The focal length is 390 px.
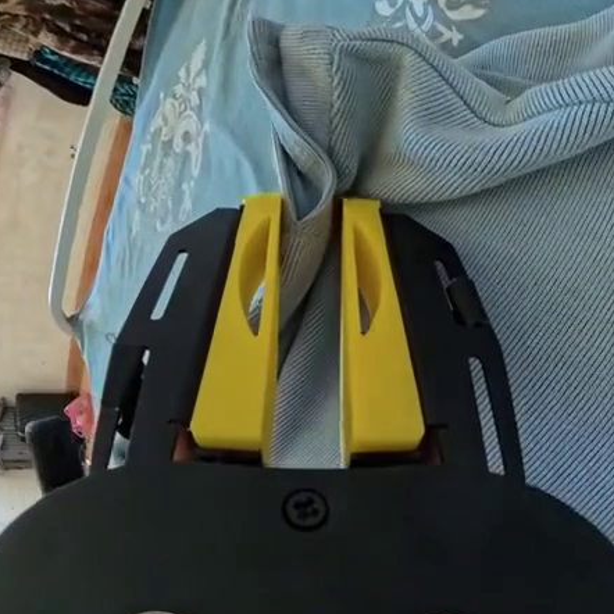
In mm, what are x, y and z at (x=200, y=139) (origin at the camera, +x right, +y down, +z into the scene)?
(-148, -222, 484)

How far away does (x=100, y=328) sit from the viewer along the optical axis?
793 mm

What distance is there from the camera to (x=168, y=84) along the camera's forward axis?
588mm

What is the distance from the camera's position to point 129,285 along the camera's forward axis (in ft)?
2.165

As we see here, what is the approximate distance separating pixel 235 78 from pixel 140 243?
1.114 ft

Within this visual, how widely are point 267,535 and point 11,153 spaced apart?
336.1cm

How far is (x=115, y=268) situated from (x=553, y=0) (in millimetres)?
787

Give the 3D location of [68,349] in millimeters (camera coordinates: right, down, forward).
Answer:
(-2358, 530, 3532)

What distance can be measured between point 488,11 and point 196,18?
554mm

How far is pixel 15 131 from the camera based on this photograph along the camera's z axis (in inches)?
86.99

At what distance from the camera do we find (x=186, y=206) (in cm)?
50.4

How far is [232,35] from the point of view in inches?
16.81

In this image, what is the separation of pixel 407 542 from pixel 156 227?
2.006 ft

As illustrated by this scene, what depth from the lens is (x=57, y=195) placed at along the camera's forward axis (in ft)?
8.801

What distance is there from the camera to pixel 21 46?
4.484 ft

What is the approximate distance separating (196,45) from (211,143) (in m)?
0.221

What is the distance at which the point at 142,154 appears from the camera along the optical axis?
2.158 ft

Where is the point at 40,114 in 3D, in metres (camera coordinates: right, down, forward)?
(-2.000, -1.292, 2.229)
